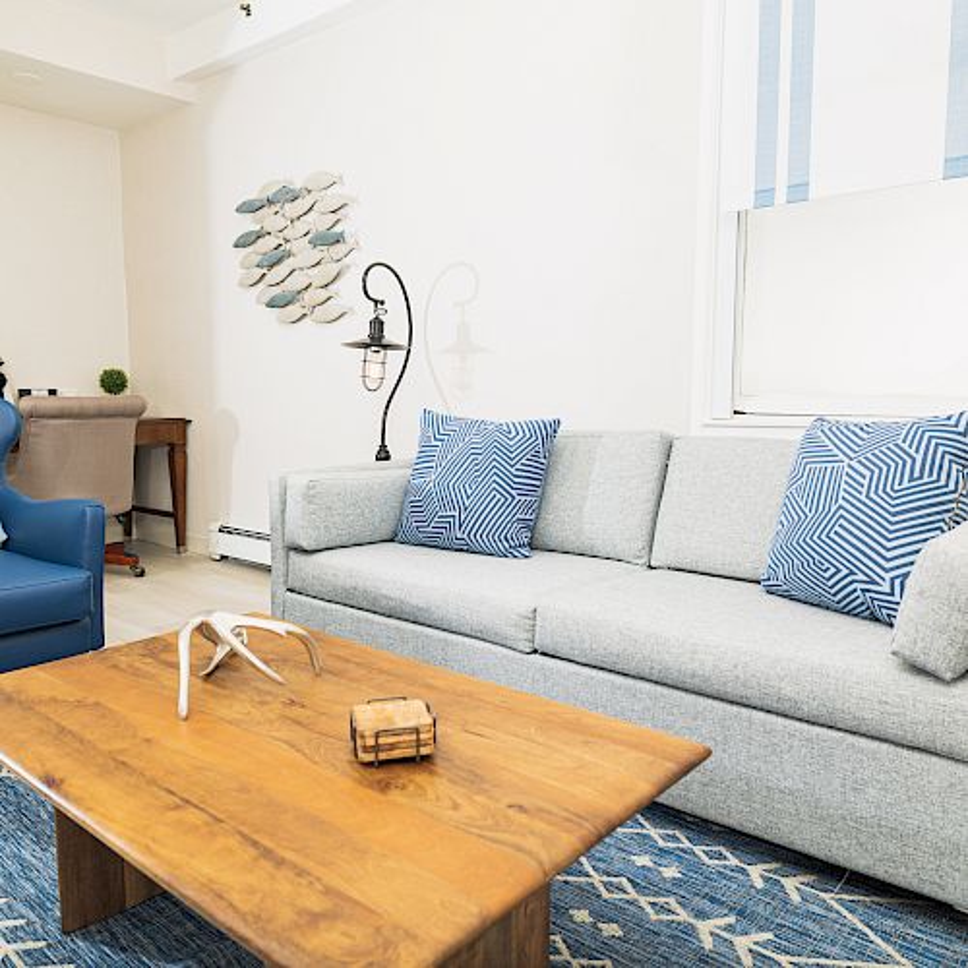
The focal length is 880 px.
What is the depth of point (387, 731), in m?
1.21
